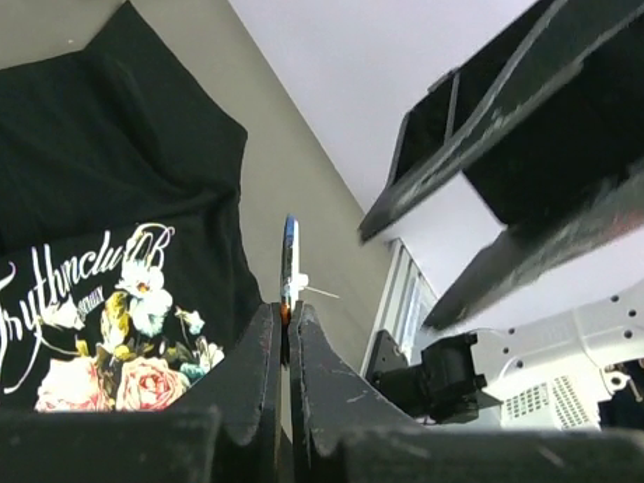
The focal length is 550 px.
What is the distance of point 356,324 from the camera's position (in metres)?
0.715

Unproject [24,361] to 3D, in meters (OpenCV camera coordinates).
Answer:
(-0.171, 0.069, 0.300)

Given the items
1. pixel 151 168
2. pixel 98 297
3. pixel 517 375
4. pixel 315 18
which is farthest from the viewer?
pixel 315 18

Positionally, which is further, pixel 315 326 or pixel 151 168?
pixel 151 168

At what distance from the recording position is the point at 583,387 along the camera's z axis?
1.356 metres

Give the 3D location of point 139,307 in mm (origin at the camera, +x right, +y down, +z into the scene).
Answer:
(-144, 52, 421)

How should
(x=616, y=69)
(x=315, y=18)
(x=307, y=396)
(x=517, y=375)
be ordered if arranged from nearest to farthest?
(x=307, y=396), (x=616, y=69), (x=517, y=375), (x=315, y=18)

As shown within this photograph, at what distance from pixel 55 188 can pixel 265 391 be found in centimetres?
36.2

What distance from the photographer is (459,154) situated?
15.5 centimetres

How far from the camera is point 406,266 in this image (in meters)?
0.922

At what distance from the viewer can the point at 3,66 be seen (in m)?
0.397

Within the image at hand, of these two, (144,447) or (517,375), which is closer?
(144,447)

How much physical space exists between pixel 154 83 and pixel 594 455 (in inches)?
21.91

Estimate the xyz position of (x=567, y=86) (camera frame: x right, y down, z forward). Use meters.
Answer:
(0.080, -0.051, 0.183)

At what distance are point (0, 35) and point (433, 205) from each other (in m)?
0.650

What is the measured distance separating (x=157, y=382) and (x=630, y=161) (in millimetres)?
350

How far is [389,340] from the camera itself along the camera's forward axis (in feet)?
2.498

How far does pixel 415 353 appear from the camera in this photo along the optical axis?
832mm

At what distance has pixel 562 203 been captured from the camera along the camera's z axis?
0.182 m

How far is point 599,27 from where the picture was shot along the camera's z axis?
6.22 inches

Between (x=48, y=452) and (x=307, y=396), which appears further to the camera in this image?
(x=307, y=396)

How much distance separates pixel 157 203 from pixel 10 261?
172 mm
